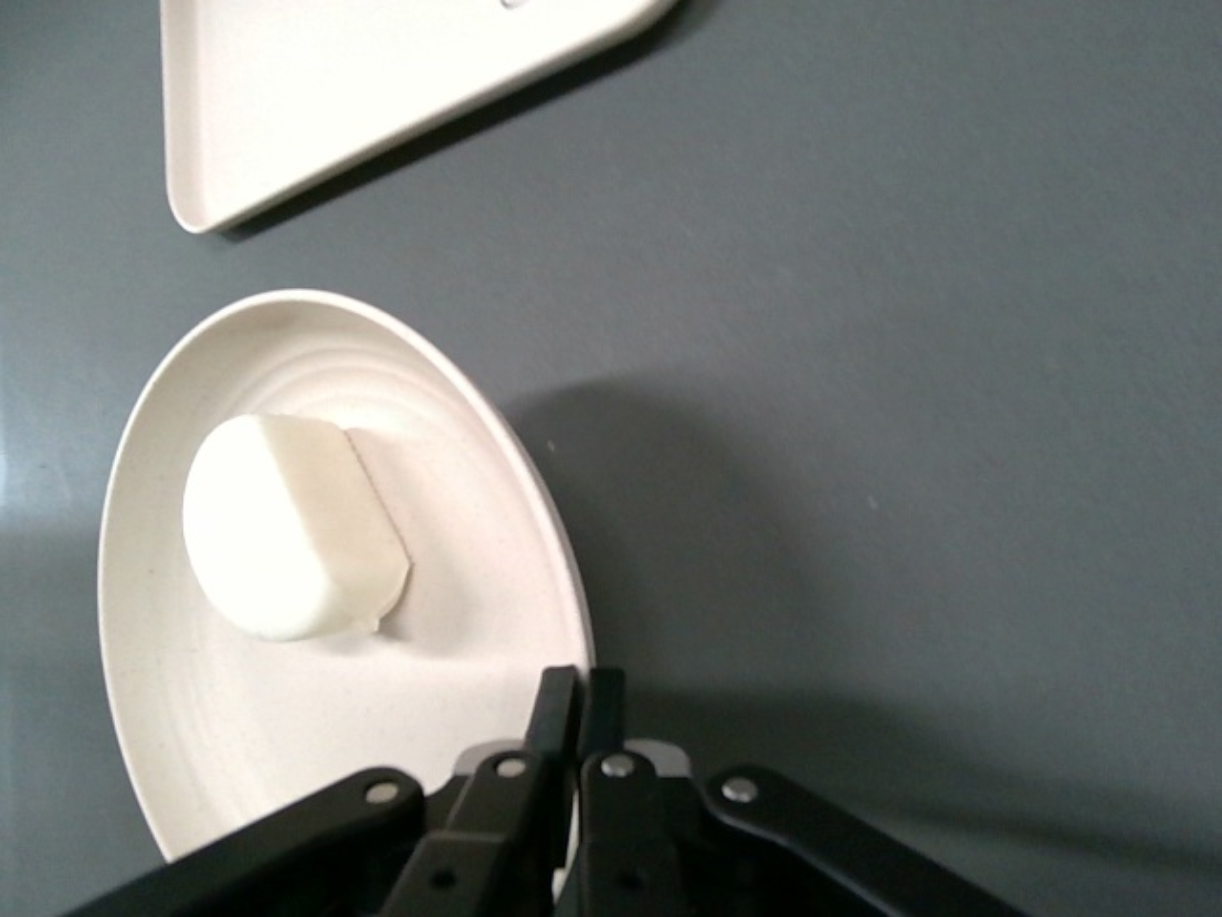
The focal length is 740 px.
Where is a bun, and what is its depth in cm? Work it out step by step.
Location: (289, 530)
Edges: (227, 420), (338, 636)
Span in pixels = √((338 − 227)² + (636 − 420)²) = 243 px
True span ≈ 6.6 cm
Distance from the camera = focal length × true span ÷ span in pixels = 740 × 6.6 ÷ 243 = 20.1 cm
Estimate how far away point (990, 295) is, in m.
0.182
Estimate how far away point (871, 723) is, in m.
0.197
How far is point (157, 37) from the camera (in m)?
0.402
